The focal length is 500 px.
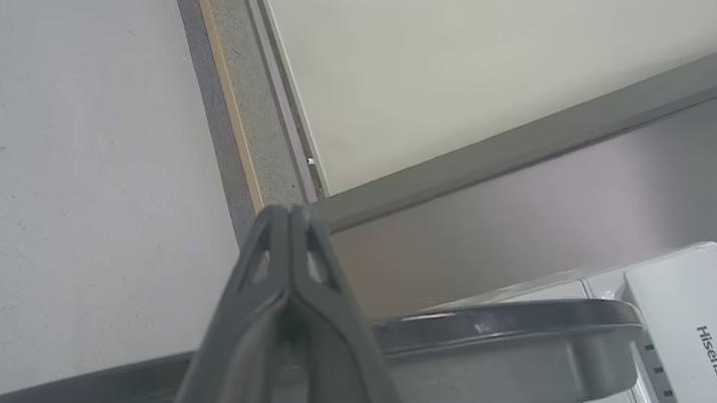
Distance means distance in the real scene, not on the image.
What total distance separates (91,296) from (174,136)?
0.564m

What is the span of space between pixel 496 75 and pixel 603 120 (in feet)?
1.017

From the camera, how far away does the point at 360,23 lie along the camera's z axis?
1.595m

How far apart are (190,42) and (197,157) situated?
1.371 feet

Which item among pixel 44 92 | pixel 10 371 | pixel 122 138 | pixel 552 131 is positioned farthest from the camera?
pixel 552 131

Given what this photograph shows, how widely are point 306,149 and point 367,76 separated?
308 mm

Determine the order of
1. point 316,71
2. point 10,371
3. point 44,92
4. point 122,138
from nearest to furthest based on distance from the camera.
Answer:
1. point 10,371
2. point 44,92
3. point 122,138
4. point 316,71

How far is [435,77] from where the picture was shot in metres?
1.499

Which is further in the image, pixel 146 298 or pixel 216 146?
pixel 216 146

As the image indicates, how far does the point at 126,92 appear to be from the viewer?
1.142 metres

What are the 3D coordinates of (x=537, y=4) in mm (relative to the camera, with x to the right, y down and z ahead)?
(513, -569, 1438)

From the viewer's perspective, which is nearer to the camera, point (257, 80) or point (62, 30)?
point (62, 30)

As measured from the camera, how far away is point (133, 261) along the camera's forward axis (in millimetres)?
991

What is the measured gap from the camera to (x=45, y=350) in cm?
73.0

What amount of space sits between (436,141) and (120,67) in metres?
0.898

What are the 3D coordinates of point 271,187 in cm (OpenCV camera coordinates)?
(-25.6, -3.9, 141.3)

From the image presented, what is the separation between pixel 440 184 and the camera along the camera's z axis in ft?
4.578

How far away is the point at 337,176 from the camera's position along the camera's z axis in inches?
61.90

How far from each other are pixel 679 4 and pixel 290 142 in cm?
114.9

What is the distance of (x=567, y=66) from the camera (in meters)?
1.398

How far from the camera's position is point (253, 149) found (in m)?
1.404

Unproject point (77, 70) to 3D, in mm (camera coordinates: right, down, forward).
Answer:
(-612, -283, 993)
